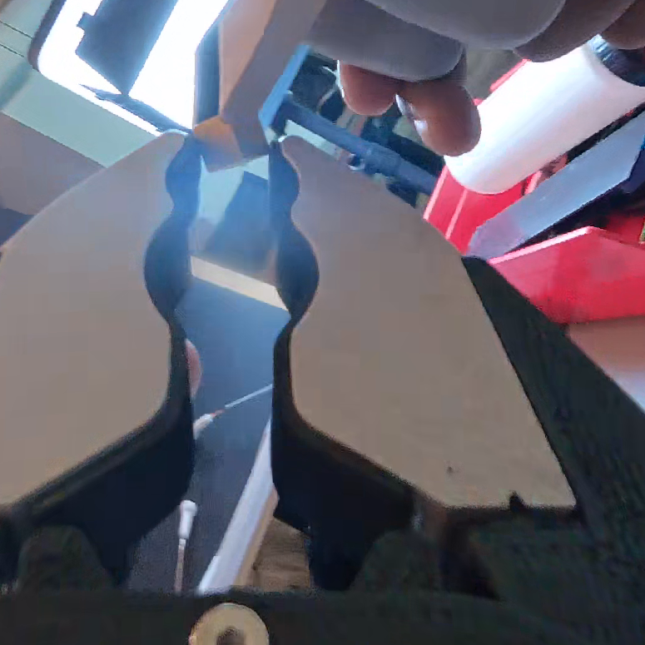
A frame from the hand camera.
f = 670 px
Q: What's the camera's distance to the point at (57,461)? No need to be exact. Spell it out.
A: seven centimetres
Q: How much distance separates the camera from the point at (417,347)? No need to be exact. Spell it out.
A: eight centimetres
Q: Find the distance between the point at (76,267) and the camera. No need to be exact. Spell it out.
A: nine centimetres
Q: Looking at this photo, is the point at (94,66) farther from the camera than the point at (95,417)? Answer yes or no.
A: yes
